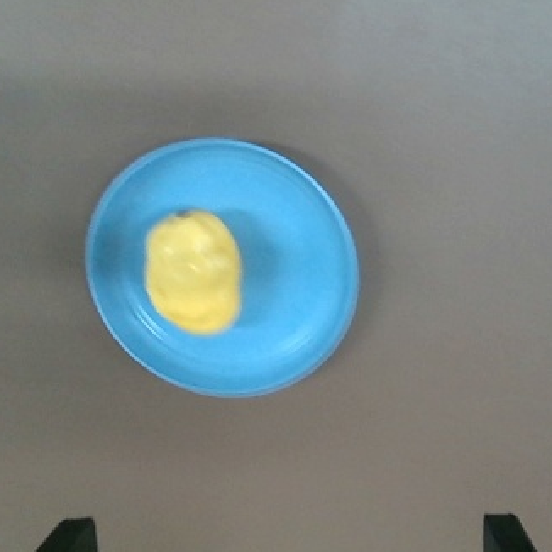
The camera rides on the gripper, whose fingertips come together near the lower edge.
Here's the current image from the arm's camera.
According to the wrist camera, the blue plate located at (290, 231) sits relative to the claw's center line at 6.5 cm up.
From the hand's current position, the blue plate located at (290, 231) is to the left.
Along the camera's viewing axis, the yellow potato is 44.0 cm out.
